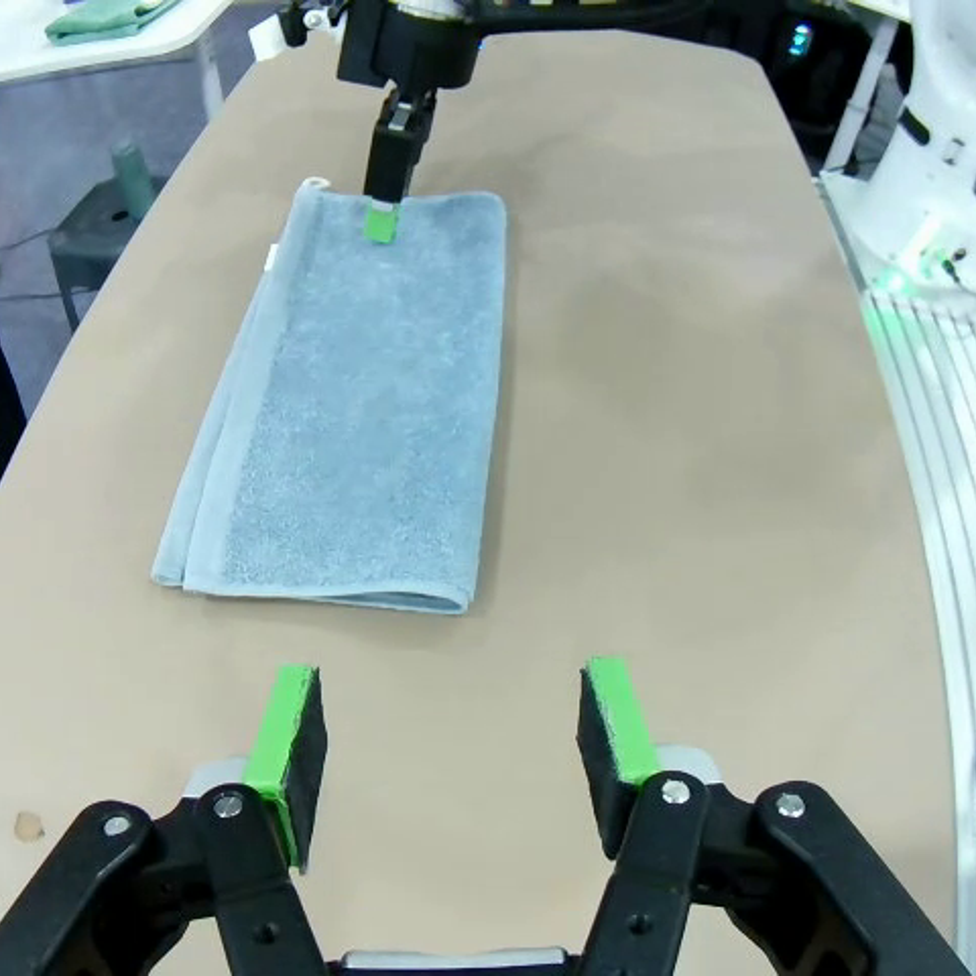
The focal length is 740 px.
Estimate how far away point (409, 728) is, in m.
0.35
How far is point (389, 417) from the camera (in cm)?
44.9
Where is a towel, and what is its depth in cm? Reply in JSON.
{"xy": [334, 482], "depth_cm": 42.4}
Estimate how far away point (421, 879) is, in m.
0.31
